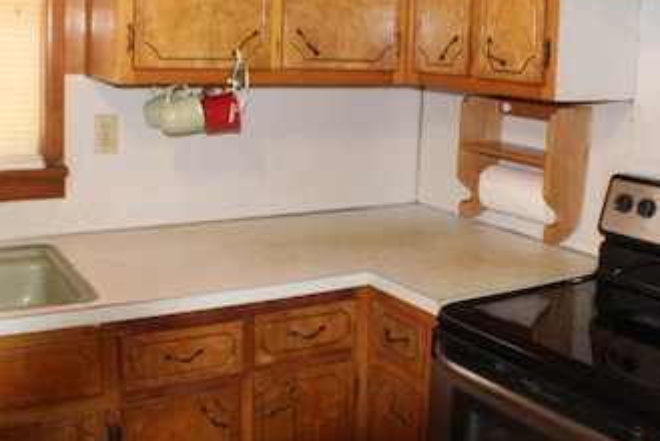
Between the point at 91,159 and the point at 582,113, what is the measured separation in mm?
1342

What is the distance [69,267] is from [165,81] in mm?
511

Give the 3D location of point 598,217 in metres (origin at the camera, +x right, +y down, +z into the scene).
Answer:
(0.72, -0.01, 2.29)

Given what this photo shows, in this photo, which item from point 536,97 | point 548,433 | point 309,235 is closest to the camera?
point 548,433

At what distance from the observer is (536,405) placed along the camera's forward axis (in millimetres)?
1730

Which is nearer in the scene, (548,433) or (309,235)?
(548,433)

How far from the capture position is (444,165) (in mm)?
2832

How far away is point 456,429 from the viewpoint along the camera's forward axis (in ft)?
6.47

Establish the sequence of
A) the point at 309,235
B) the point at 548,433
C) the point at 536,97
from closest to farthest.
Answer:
the point at 548,433 → the point at 536,97 → the point at 309,235

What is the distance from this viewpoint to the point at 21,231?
2336mm

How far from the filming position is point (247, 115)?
8.53 ft

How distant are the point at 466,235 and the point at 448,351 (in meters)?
0.68

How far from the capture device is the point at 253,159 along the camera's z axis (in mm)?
2637

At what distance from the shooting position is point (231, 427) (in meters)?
2.12

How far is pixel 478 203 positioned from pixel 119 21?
1181 mm

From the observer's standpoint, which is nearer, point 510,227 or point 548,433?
point 548,433

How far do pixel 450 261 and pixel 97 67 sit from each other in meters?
1.05

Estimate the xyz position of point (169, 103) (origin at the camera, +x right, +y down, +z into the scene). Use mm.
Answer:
(-425, -312, 2292)

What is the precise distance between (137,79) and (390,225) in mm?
929

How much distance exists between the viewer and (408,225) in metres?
2.67

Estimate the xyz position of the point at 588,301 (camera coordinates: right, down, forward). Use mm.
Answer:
(610, 190, 2047)

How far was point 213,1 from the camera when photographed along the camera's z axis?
85.1 inches

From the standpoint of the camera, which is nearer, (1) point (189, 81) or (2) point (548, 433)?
(2) point (548, 433)
